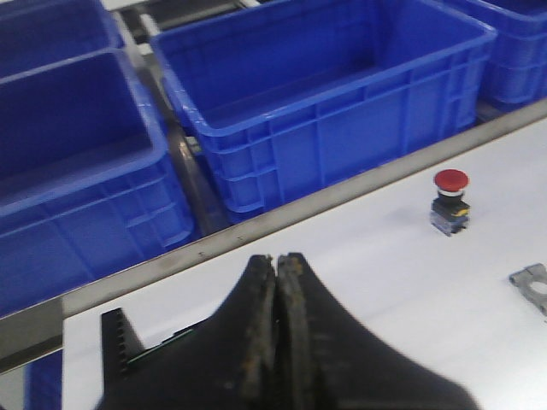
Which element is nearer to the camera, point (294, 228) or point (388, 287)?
point (388, 287)

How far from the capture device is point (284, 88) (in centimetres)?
82.5

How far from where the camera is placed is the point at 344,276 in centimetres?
51.0

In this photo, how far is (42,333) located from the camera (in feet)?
1.754

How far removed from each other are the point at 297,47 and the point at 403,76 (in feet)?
1.021

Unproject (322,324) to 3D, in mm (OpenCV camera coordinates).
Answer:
(9, 26, 80)

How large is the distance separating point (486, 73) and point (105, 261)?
25.04 inches

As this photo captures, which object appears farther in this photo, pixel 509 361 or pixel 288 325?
pixel 509 361

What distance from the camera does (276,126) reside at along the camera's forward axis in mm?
503

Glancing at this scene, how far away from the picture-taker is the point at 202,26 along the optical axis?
0.706 m

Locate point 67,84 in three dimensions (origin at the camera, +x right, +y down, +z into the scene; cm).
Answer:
(-32.8, -16.1, 67.2)

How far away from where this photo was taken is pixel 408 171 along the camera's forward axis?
64.3 cm

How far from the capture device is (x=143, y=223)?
0.510 m

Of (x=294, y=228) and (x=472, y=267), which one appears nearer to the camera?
(x=472, y=267)

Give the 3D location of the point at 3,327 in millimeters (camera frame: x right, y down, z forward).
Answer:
(-324, 170, 505)

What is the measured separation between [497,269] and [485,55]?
29.1 centimetres

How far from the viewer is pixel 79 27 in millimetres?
904

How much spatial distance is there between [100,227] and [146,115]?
146 millimetres

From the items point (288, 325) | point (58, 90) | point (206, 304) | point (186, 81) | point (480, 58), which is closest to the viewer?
point (288, 325)

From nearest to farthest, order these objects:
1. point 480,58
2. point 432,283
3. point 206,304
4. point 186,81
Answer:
point 432,283, point 206,304, point 480,58, point 186,81

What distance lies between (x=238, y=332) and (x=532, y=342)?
16.94 inches

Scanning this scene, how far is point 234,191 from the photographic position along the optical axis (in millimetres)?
548

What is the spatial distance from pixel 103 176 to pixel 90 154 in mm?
339
